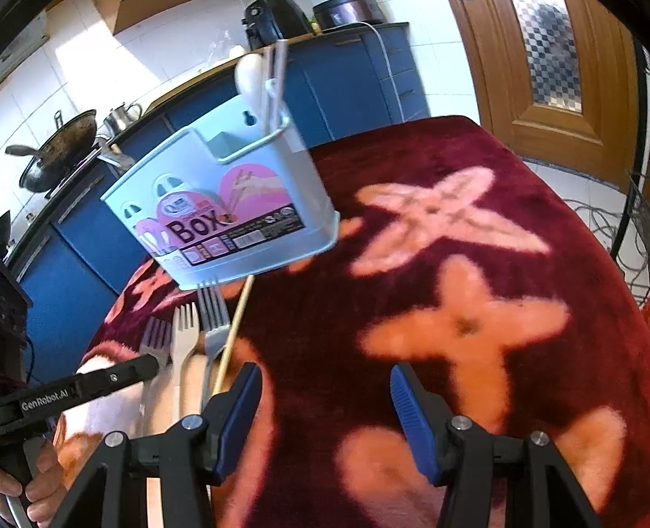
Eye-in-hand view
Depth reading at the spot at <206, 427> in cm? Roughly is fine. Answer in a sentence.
The picture puts the spot at <206, 427> at a depth of 7 centimetres.

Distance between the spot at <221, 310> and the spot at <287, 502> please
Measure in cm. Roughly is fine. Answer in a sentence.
distance from the spot at <221, 310> to the spot at <287, 502> is roughly 15 centimetres

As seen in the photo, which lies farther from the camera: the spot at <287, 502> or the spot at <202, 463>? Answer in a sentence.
Of the spot at <287, 502> and the spot at <202, 463>, the more remote from the camera is the spot at <287, 502>.

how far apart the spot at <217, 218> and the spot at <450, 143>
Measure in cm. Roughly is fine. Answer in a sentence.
As the crow flies, the spot at <217, 218> to the spot at <450, 143> is 27 centimetres.

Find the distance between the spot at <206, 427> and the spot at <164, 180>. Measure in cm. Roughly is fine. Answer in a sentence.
The estimated distance from the spot at <164, 180> to the spot at <206, 427> is 19 centimetres.

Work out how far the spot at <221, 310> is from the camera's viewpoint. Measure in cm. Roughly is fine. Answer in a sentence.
The range from the camera to the spot at <221, 310> is 20 centimetres.

